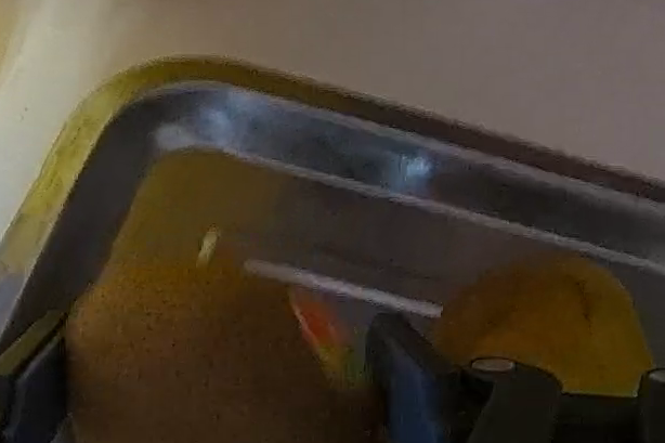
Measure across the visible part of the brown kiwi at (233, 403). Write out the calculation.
True size ~ 4.9 cm
Opposite edges: (69, 409), (376, 398)
Apparent size = sqrt((376 - 69)**2 + (409 - 398)**2) = 307 px
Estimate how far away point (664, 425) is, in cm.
7.9
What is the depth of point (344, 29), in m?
0.260
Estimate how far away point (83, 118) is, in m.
0.210
